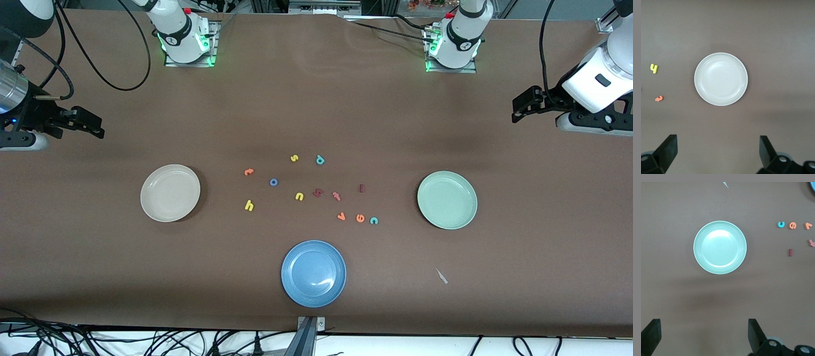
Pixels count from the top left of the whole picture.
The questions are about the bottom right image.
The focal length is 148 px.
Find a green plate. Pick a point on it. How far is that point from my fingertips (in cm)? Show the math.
Where the fingertips would meet: pixel (704, 322), depth ≈ 16.4 cm
Green plate: pixel (719, 247), depth ≈ 56.6 cm
Ahead = object depth - fingertip depth = 56.6 - 16.4 = 40.2 cm
Right of the fingertips ≈ 3.1 cm
Down from the fingertips ≈ -13.3 cm
Distance = sqrt(ahead^2 + right^2 + down^2) = sqrt(40.2^2 + 3.1^2 + (-13.3)^2) = 42.5 cm
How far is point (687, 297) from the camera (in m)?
0.600
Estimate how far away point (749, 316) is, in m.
0.616
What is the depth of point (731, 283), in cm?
59.5
